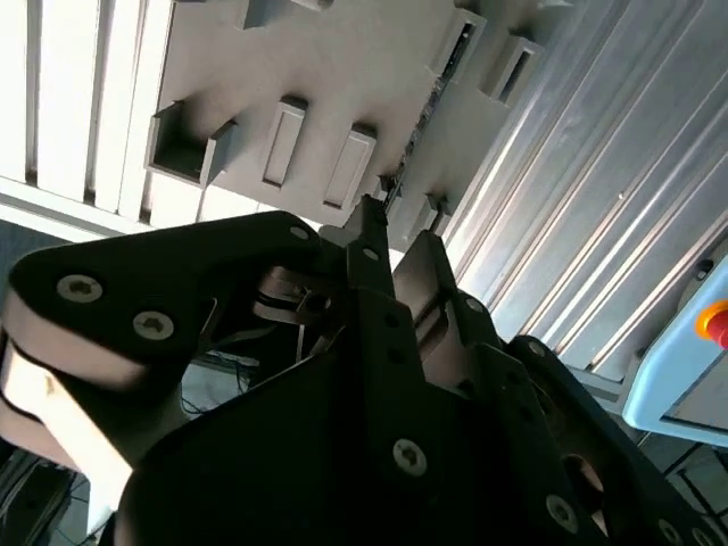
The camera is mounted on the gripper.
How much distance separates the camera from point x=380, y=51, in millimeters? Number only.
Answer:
267
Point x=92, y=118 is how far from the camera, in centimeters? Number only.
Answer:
29.6
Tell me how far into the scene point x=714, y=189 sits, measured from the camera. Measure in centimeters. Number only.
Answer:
31.8
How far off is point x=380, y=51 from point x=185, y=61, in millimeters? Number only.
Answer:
118
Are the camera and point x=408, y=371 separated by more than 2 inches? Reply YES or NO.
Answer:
YES
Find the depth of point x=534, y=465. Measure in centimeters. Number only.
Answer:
7.6
